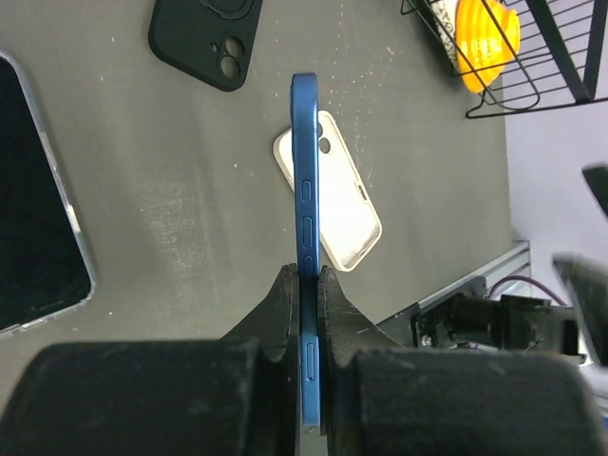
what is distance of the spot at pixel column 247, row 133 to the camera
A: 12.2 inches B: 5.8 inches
A
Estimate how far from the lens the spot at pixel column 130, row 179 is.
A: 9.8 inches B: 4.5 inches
A
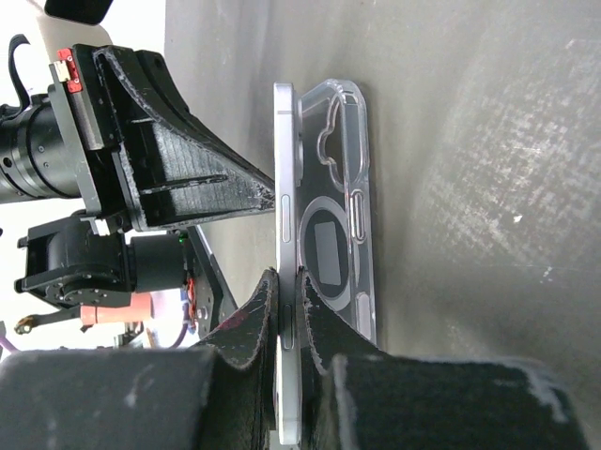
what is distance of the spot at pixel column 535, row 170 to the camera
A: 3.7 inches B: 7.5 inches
A
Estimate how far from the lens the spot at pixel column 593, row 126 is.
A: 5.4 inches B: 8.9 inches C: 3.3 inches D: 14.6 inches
C
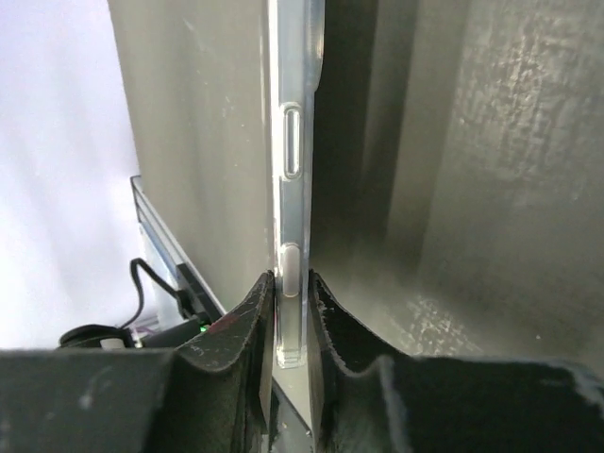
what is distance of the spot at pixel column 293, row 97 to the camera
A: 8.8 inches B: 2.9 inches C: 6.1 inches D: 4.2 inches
D
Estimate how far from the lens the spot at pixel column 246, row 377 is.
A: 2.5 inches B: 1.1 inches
A
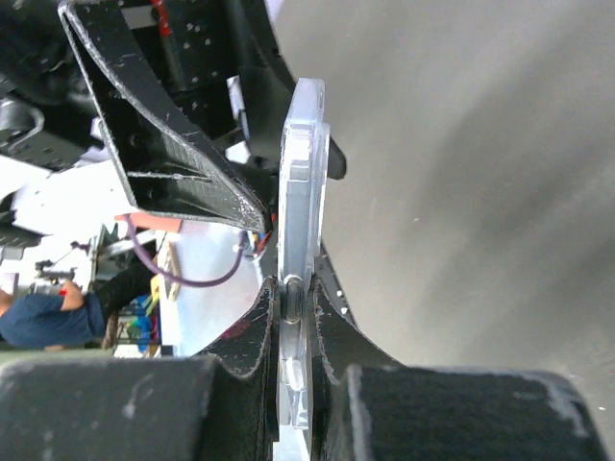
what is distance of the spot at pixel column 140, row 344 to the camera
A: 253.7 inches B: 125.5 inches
B
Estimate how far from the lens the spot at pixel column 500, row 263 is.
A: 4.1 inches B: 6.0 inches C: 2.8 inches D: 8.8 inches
D
